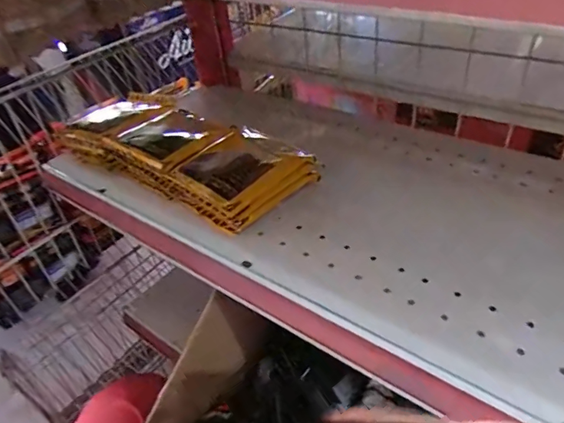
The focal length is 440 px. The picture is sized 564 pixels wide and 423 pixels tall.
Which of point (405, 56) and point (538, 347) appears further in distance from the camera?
point (405, 56)

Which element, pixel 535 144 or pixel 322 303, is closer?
pixel 322 303

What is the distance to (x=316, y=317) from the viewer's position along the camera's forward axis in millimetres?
326

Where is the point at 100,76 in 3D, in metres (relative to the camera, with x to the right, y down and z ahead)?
(-0.297, -0.221, 0.716)

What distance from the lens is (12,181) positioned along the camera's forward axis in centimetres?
51.0

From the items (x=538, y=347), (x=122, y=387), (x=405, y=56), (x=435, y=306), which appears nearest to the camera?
(x=538, y=347)

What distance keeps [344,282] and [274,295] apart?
0.056 m

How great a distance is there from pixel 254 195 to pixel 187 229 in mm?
74

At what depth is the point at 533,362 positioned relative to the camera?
0.914 feet

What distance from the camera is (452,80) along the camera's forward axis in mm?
492

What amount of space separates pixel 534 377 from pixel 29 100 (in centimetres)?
85.4

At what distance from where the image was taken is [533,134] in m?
0.468

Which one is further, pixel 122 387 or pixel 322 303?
pixel 122 387

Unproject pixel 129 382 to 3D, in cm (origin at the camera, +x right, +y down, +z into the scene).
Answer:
(-18.0, 20.3, 51.9)

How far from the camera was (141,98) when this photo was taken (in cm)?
56.2

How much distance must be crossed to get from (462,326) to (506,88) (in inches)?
11.50

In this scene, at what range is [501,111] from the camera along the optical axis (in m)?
0.478

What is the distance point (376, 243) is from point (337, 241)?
3.3 cm

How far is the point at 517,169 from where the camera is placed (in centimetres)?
45.2

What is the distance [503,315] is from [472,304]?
2.1 cm

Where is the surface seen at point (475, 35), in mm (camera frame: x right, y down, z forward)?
(202, -184, 456)

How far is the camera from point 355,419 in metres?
0.206

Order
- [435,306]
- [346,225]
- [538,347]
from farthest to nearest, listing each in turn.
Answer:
[346,225], [435,306], [538,347]
